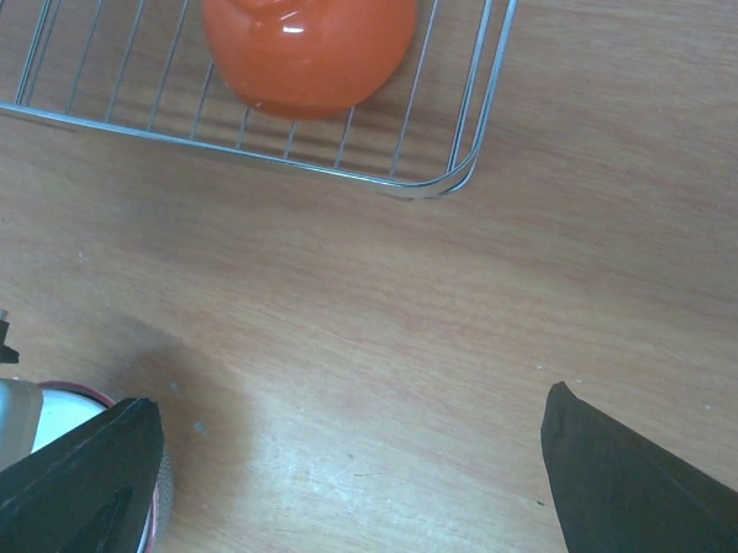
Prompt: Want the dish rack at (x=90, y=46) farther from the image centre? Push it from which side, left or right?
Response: Right.

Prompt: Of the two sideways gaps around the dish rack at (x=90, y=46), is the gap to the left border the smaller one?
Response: Yes.

